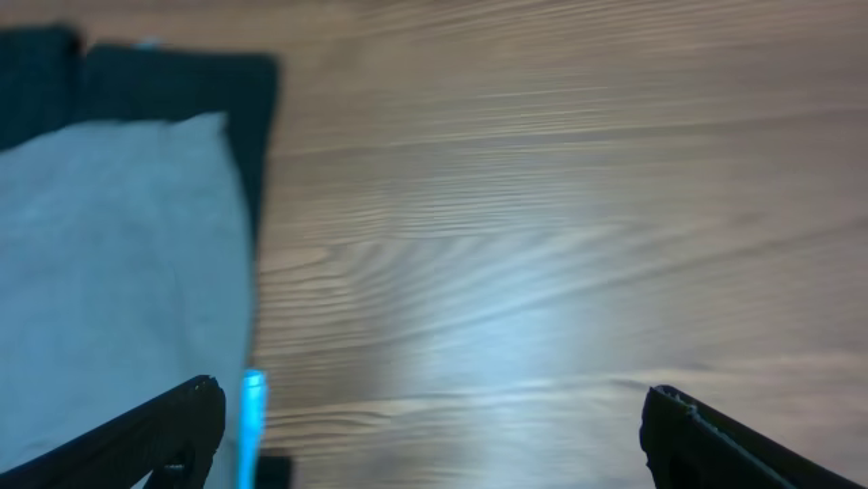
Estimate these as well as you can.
If you want to line up with the grey cloth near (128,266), is it a left or a right move?
left

After a 15 cm push forward along its pointing axis, is the end effector still shy of the grey cloth? Reply YES or NO.
YES

